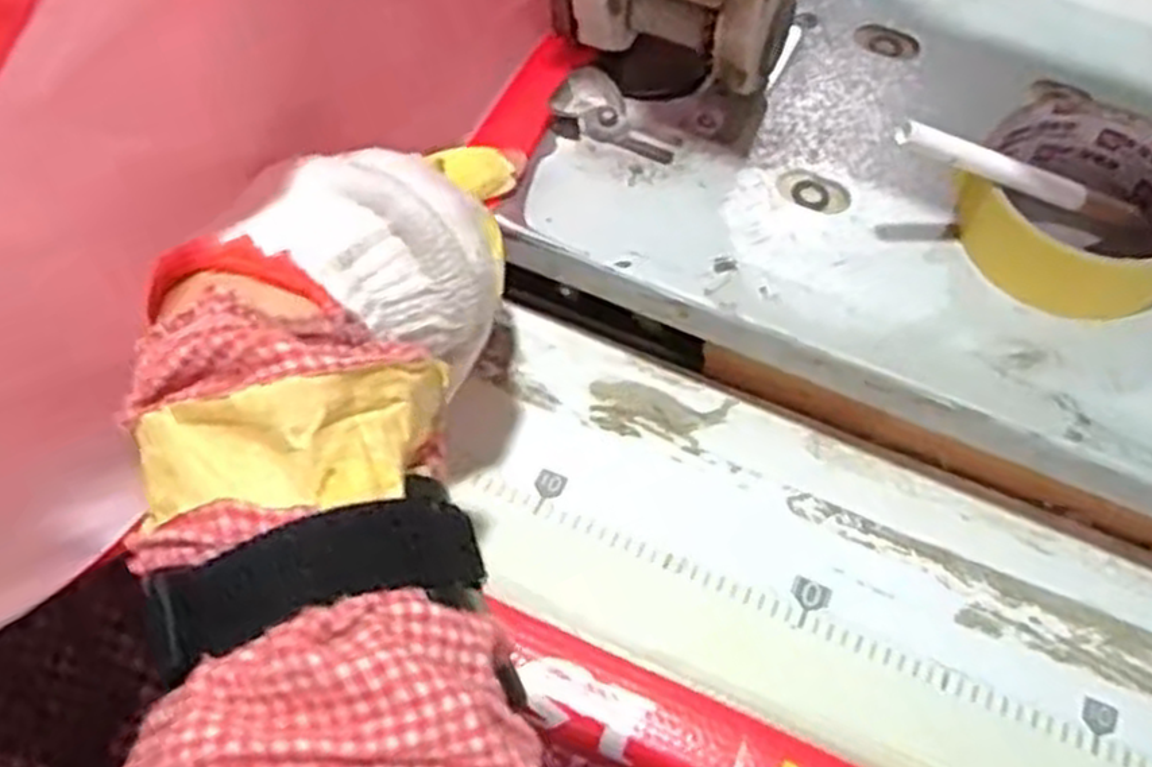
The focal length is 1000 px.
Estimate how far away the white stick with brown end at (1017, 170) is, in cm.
34.6
